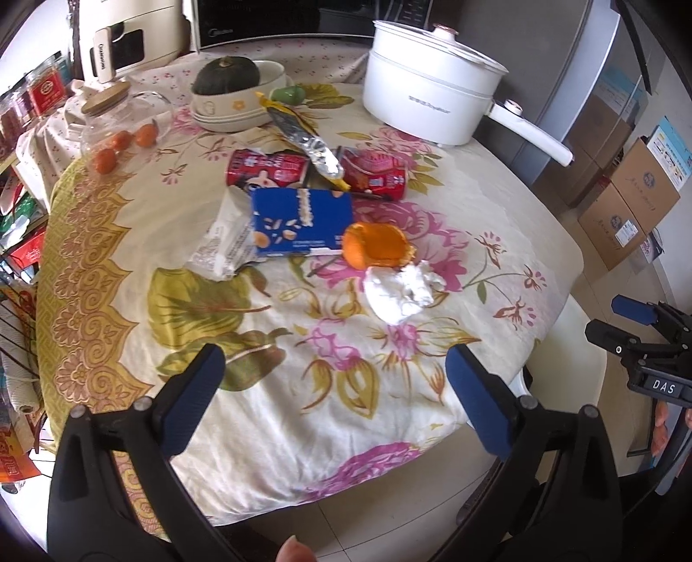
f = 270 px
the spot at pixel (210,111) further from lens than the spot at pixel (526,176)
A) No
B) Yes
A
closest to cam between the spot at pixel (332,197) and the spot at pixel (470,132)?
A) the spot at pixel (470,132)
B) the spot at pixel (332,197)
B
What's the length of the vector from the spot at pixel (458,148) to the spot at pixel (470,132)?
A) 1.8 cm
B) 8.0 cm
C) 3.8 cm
C
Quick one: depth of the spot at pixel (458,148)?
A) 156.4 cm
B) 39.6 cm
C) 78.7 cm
B
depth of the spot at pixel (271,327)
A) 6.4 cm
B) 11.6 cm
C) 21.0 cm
C
